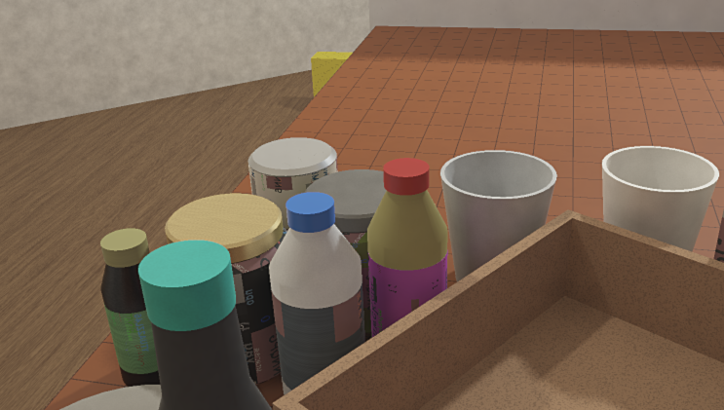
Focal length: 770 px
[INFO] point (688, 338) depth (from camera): 56 centimeters.
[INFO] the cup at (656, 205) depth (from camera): 57 centimeters.
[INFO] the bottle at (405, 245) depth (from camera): 50 centimeters.
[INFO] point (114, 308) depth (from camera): 52 centimeters.
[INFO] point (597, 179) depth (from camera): 82 centimeters.
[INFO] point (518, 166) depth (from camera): 65 centimeters.
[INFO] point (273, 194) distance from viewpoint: 62 centimeters.
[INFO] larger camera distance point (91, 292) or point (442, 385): Point (91, 292).
